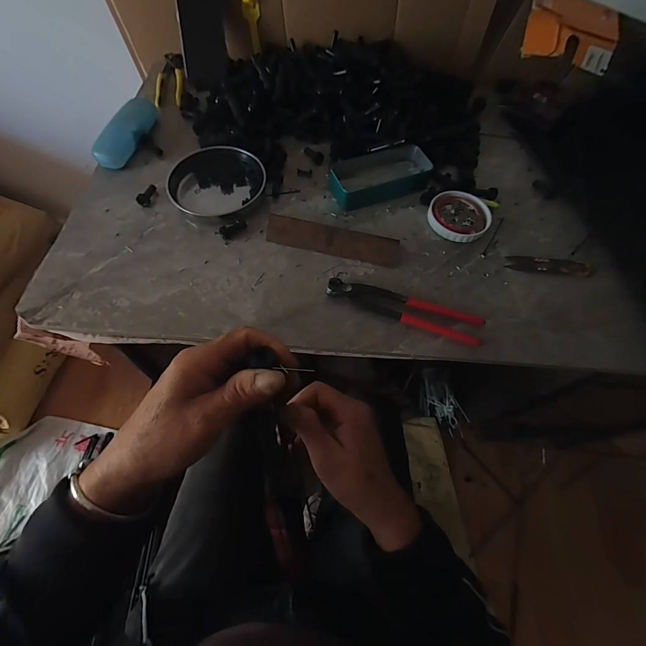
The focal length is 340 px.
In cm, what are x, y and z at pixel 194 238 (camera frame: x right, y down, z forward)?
(-18.4, -12.0, 49.0)

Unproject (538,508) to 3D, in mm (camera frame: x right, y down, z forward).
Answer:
(770, 664, 1237)

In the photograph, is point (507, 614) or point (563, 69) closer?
point (563, 69)

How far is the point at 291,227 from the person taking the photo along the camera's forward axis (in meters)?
0.481

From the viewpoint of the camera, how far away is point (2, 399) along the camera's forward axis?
40.11 inches

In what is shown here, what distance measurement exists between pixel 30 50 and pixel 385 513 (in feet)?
6.029

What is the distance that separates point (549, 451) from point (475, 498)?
0.300 metres

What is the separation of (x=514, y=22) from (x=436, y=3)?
15.6cm

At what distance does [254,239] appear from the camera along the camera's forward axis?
0.489m

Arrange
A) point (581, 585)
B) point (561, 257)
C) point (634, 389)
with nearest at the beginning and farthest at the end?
point (561, 257), point (634, 389), point (581, 585)

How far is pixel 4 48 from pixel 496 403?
2.001 meters

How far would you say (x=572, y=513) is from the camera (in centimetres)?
116.2

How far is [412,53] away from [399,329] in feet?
1.948

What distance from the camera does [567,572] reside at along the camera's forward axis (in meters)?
1.252

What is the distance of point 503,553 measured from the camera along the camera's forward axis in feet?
3.416

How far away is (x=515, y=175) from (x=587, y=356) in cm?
32.6

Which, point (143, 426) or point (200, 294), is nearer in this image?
point (143, 426)

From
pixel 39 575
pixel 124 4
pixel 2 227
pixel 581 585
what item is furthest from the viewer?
pixel 581 585

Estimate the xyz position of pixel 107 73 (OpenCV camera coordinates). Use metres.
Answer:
(-0.851, -0.984, 1.351)

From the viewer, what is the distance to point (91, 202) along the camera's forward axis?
0.504 metres

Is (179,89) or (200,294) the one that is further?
(179,89)

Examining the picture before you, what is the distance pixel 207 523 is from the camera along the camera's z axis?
487 mm

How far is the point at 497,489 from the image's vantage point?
1.114 metres
